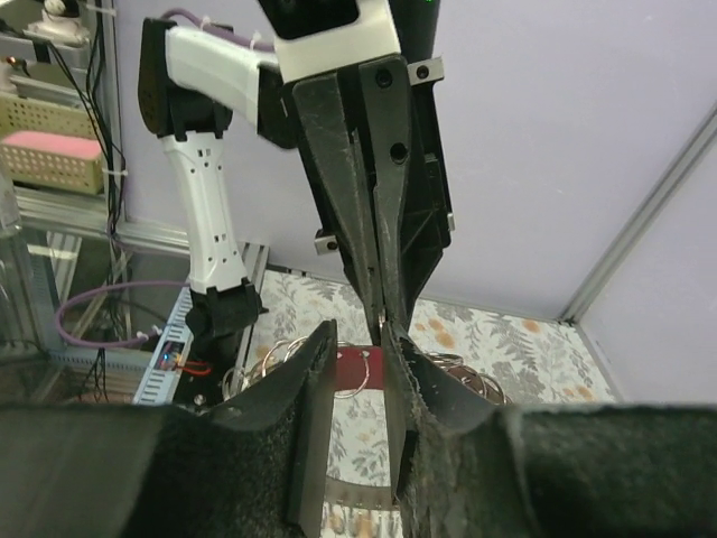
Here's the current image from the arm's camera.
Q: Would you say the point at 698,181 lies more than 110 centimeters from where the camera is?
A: No
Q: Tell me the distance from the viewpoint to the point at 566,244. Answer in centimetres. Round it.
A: 94
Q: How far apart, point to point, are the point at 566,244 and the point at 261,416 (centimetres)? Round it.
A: 98
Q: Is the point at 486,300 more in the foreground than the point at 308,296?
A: No
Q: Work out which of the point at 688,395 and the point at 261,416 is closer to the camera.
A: point at 261,416
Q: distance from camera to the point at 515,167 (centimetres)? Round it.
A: 83
